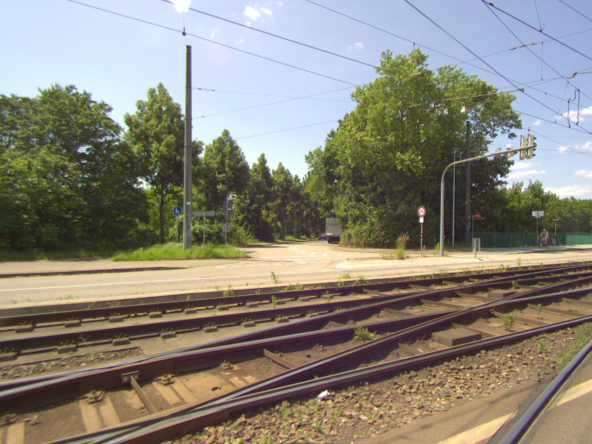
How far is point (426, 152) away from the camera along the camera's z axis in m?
32.2

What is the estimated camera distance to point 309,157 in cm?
5073

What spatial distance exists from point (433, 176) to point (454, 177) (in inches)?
79.5

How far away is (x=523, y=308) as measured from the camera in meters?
7.35

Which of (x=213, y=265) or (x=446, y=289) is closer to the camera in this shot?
(x=446, y=289)

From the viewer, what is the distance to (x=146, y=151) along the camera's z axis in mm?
26403

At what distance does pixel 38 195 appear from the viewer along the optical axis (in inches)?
797

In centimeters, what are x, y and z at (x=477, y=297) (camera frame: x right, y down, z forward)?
(422, 168, 837)

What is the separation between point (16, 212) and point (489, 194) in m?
37.5

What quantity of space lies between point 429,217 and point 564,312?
1068 inches

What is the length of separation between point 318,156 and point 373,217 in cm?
1508

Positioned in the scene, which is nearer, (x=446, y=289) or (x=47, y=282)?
(x=446, y=289)

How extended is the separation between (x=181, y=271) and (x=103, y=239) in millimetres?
13425

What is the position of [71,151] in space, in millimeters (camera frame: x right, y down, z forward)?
(-13791, -4135, 22740)

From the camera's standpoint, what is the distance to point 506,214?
3859 centimetres

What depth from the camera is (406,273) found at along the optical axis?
11.7 metres

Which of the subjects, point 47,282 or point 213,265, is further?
point 213,265

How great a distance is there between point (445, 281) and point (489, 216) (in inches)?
1193

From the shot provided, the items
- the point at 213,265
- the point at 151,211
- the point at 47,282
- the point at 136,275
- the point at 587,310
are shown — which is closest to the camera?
the point at 587,310

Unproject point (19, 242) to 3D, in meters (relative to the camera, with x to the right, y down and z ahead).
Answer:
(-14.53, 1.05, 19.51)

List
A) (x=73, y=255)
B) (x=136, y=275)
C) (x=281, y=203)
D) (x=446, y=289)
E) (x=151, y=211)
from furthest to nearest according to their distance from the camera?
1. (x=281, y=203)
2. (x=151, y=211)
3. (x=73, y=255)
4. (x=136, y=275)
5. (x=446, y=289)

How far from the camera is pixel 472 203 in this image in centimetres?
3693

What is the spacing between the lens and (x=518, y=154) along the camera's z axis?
17.9m
